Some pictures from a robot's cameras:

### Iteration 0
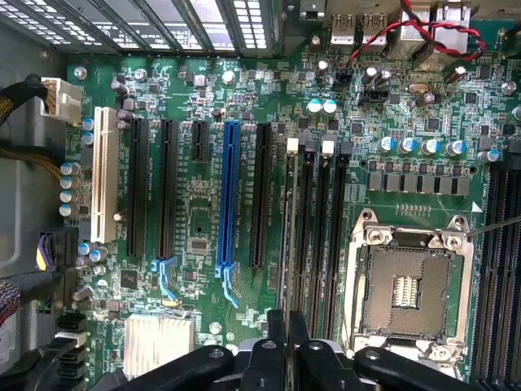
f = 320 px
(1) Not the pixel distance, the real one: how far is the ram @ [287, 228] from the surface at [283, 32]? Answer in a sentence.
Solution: My estimate is 120 millimetres.

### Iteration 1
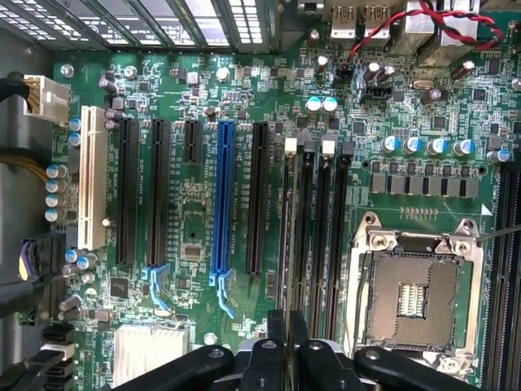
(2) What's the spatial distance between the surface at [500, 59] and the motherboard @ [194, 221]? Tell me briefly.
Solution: Straight line: 203 millimetres.
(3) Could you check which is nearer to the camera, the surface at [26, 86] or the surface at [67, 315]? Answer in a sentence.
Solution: The surface at [26, 86] is closer.

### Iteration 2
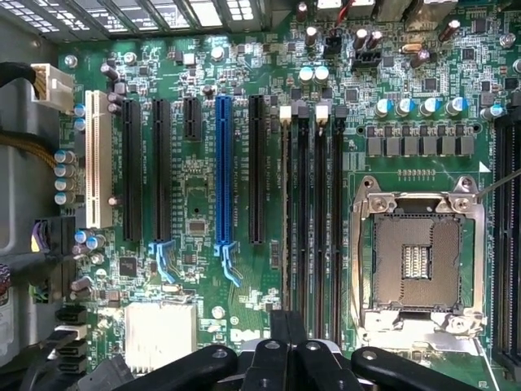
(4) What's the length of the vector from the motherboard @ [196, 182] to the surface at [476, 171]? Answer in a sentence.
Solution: The distance is about 171 millimetres.
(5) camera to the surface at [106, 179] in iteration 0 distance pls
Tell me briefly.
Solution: Around 203 millimetres.
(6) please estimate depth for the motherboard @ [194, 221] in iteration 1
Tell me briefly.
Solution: 202 millimetres from the camera.
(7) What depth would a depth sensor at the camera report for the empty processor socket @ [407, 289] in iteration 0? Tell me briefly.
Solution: 203 millimetres or so.
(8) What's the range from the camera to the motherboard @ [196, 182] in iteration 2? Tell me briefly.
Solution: Approximately 207 millimetres.
